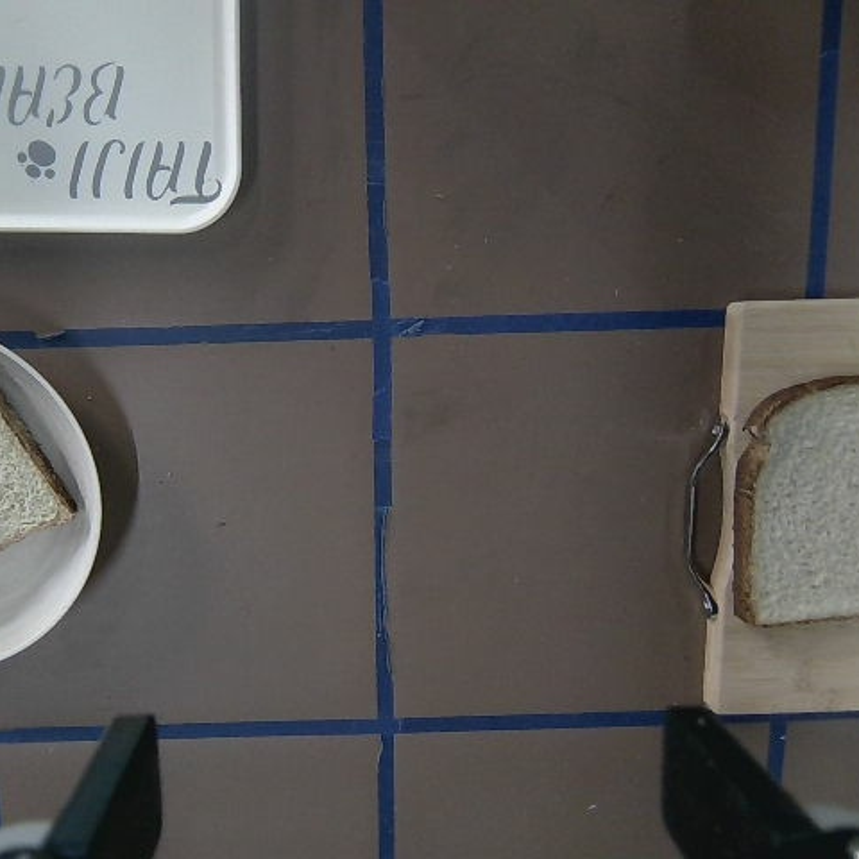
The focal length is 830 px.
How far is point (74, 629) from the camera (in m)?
0.49
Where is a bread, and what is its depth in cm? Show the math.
Position in the image: (824, 487)
Edges: (823, 378), (823, 618)
Size in pixels = 618 - 378 = 240 px
Real size: about 13.3 cm
Distance = focal length * real size / size in pixels = 830 * 13.3 / 240 = 46.0 cm
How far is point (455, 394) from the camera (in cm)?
46.2
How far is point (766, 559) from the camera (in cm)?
45.3
